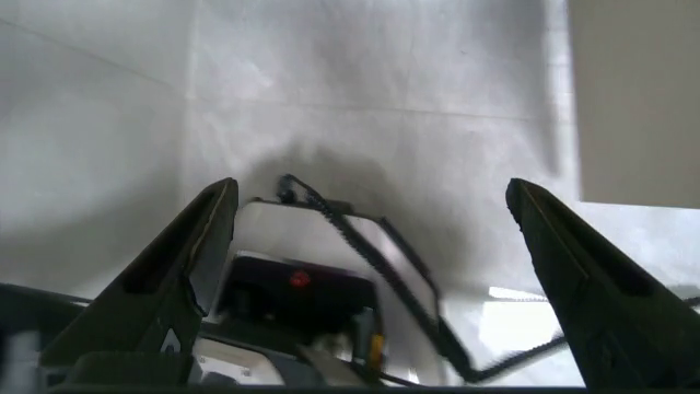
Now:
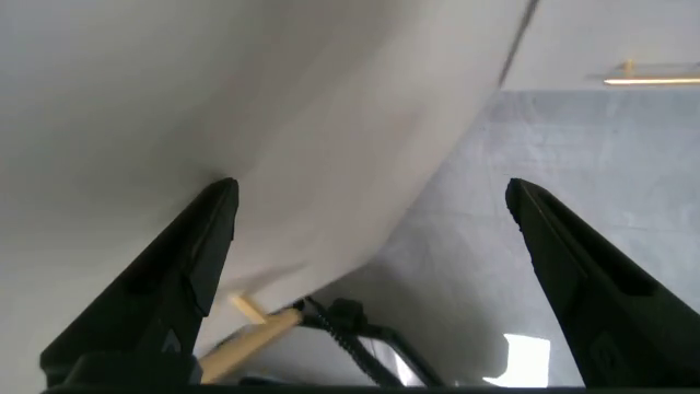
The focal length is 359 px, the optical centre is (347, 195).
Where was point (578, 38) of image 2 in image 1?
out of view
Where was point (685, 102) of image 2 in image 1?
out of view
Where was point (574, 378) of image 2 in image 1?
hidden
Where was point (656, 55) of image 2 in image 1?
out of view
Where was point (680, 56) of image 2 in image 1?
out of view
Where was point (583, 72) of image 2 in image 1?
out of view
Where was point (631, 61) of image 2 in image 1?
out of view
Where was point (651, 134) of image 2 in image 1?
out of view
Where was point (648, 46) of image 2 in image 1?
out of view
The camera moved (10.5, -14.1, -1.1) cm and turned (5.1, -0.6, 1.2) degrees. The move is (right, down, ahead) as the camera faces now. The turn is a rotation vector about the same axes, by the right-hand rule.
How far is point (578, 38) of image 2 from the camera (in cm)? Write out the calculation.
In image 1: out of view, so can't triangulate
Depth: about 47.3 cm
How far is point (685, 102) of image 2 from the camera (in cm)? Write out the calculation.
In image 1: out of view, so can't triangulate
Depth: about 68.0 cm
